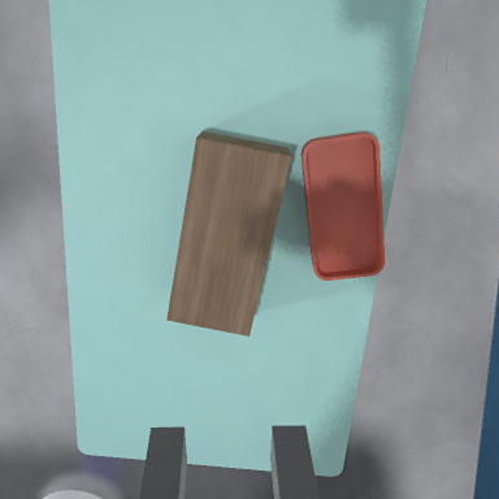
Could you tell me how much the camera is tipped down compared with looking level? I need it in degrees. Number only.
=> 70
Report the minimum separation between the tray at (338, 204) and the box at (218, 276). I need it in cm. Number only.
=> 0.9
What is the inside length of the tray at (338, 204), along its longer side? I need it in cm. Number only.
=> 9.7
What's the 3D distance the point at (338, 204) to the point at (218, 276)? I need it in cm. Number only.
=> 10.0
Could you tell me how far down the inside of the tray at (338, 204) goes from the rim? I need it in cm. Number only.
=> 1.0
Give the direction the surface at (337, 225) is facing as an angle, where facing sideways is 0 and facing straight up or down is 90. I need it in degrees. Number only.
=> 90
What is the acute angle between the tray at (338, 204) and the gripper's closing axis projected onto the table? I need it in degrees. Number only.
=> 82
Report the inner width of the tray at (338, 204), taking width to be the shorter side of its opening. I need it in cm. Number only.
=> 4.6
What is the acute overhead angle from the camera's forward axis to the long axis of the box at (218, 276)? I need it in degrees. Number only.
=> 9
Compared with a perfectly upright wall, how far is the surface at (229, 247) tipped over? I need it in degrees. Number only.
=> 90
